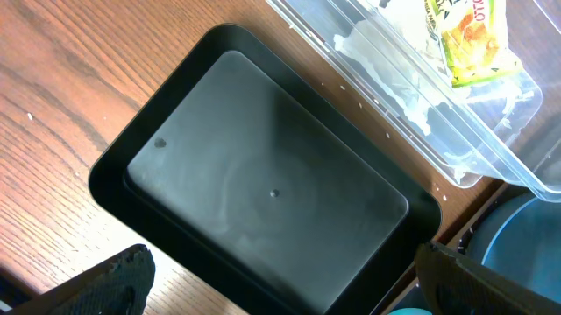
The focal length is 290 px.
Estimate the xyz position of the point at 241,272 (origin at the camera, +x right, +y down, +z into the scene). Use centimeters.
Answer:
(-4.1, 11.5, 28.5)

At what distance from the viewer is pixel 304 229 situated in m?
0.29

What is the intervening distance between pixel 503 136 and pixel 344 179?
7.12 inches

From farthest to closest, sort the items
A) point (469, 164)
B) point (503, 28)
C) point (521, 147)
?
point (521, 147) → point (469, 164) → point (503, 28)

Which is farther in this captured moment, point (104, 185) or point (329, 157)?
point (329, 157)

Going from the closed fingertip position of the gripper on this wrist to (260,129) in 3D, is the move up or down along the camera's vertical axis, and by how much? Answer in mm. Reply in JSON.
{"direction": "up", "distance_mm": 61}

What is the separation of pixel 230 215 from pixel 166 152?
0.284ft

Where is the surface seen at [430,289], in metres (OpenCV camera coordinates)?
(0.046, 0.041, 0.088)

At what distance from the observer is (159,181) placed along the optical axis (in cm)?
27.0

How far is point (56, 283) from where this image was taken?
0.880ft

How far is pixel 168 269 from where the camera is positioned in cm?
27.9

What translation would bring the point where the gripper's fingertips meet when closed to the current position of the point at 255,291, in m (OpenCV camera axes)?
(-0.026, 0.100, 0.187)

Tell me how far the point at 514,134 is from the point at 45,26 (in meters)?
0.47

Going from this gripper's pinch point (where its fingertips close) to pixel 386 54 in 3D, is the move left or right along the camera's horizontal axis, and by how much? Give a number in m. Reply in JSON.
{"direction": "right", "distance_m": 0.077}

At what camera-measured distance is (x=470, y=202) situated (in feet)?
1.01

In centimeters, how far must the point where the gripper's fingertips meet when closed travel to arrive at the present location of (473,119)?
17.2

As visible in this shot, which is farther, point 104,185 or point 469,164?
point 469,164

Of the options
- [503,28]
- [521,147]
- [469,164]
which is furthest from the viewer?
[521,147]

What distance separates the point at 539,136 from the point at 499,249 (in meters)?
0.13

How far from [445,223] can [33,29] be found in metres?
0.44

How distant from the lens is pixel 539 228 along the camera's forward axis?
12.44 inches

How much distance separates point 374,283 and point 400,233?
5.9 centimetres

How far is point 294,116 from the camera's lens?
28.0 centimetres

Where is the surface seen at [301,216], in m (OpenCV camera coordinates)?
(0.019, 0.059, 0.288)

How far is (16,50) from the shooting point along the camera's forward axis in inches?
9.84

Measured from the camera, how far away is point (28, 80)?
25.3cm

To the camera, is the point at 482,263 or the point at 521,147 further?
the point at 521,147
